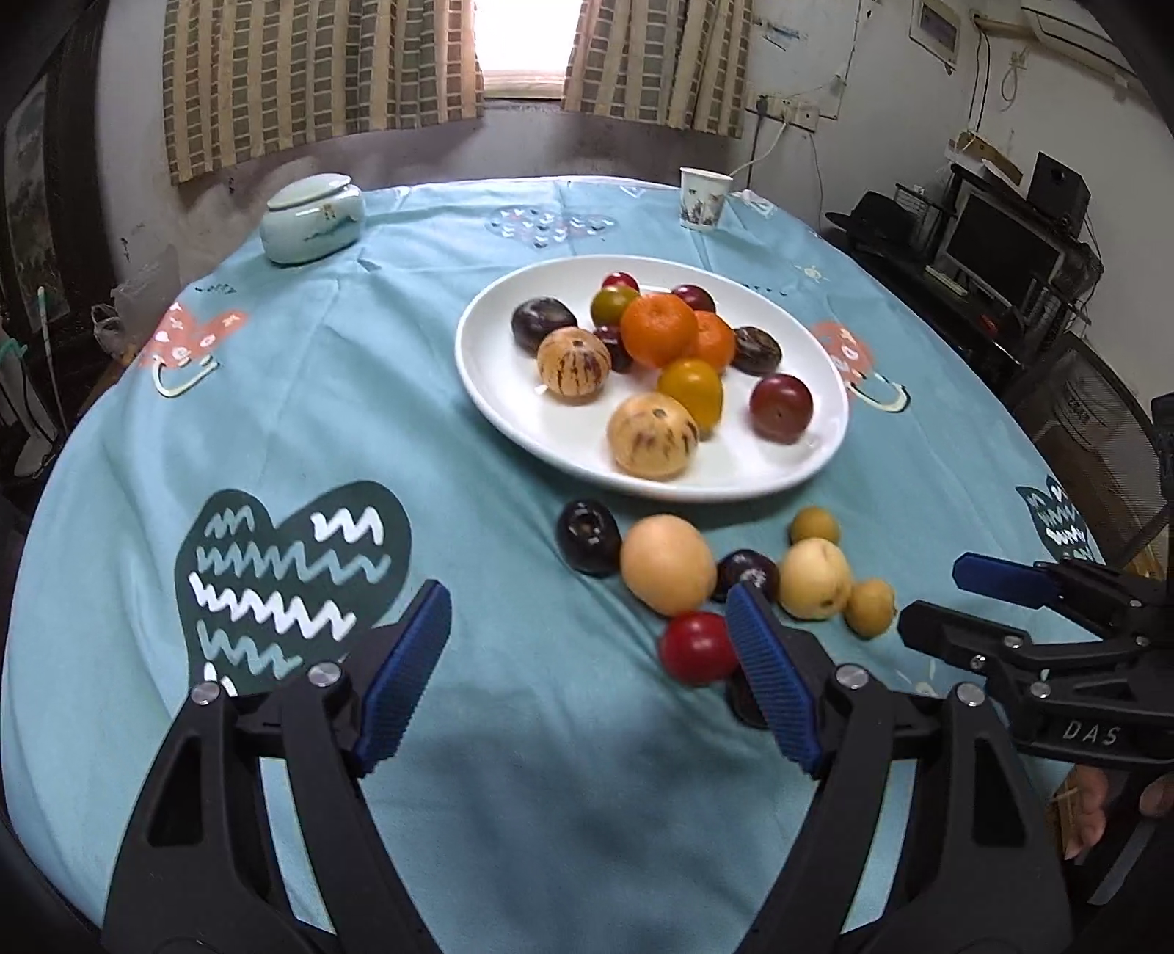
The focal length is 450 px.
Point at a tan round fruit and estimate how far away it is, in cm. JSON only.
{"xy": [667, 564], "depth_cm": 17.0}
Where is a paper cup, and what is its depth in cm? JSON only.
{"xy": [704, 199], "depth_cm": 51.0}
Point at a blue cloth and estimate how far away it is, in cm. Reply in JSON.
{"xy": [294, 411], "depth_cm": 24.8}
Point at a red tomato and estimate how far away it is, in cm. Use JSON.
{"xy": [696, 649], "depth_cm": 15.4}
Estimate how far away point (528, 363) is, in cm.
28.9
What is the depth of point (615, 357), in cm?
28.1
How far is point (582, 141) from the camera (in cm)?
96.0
